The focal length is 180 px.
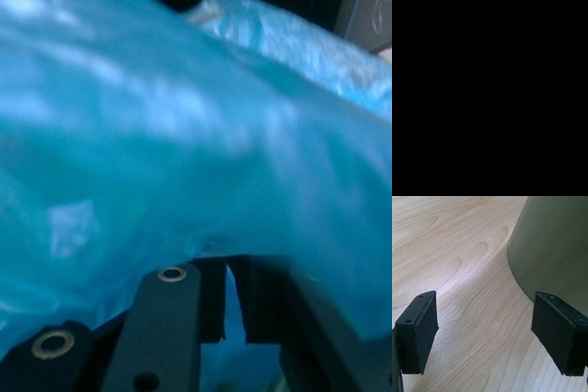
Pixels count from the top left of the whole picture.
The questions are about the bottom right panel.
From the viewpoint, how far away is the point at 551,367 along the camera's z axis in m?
0.160

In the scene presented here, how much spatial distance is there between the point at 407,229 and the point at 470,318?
0.120 metres

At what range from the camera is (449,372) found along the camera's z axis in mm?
129

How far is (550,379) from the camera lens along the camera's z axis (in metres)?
0.154

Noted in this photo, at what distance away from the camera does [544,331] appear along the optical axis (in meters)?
0.096

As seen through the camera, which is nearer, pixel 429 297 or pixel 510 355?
pixel 429 297

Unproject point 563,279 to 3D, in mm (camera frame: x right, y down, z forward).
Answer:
(59, -12, 152)

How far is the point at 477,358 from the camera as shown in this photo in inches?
5.56

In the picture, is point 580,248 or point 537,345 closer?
point 580,248

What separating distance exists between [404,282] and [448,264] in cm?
4.7

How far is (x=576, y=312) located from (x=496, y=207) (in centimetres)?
21.9

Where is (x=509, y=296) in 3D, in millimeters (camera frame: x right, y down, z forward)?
(19, 2, 184)

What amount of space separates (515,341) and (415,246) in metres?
0.134

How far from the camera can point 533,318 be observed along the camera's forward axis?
0.111m

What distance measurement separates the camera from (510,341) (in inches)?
6.26

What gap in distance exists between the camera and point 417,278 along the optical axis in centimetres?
15.7

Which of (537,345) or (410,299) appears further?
(537,345)
